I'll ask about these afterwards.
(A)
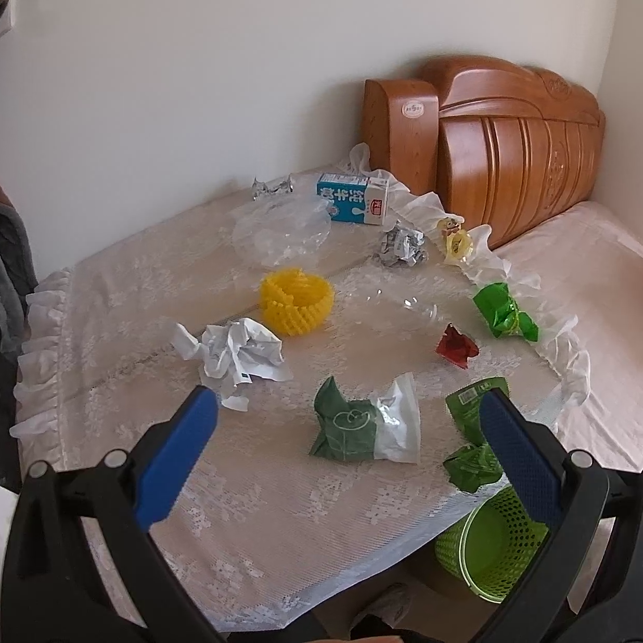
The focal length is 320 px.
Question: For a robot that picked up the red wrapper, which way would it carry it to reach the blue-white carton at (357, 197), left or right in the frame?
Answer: Left

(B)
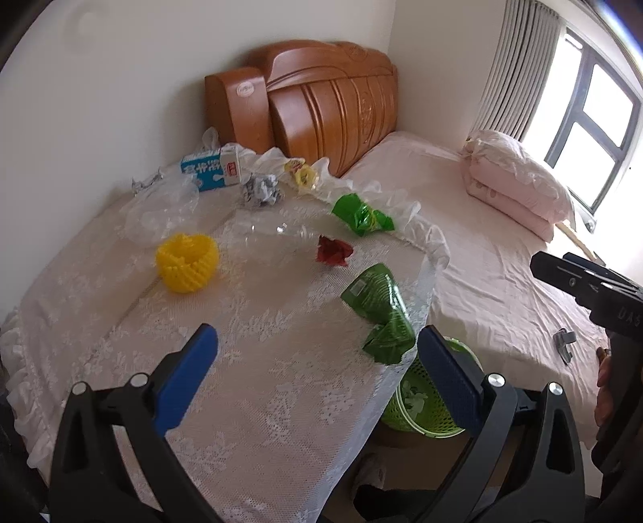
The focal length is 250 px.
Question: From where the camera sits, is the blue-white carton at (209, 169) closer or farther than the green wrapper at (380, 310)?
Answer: Farther

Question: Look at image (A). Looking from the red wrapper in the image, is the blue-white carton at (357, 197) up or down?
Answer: Up

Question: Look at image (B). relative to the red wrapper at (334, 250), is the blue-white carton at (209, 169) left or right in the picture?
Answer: Left

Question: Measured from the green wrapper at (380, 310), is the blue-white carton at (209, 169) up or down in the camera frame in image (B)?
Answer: Up

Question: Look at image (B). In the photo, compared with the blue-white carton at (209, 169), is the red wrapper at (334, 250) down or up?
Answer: Down

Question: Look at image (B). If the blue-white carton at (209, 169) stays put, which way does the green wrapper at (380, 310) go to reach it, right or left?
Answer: Left

